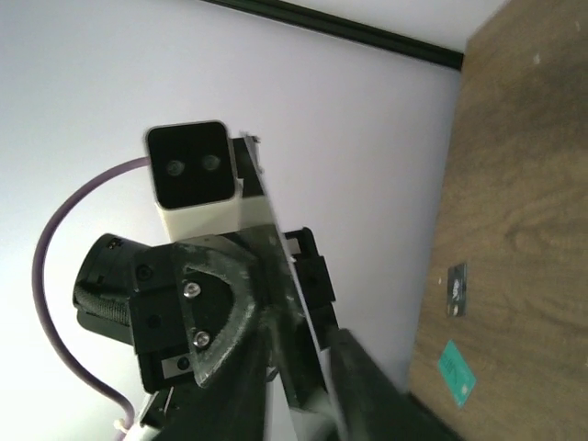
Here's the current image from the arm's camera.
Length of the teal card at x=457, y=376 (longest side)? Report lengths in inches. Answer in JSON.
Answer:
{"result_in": 3.1}
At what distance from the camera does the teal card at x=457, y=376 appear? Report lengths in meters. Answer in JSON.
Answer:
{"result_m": 0.522}
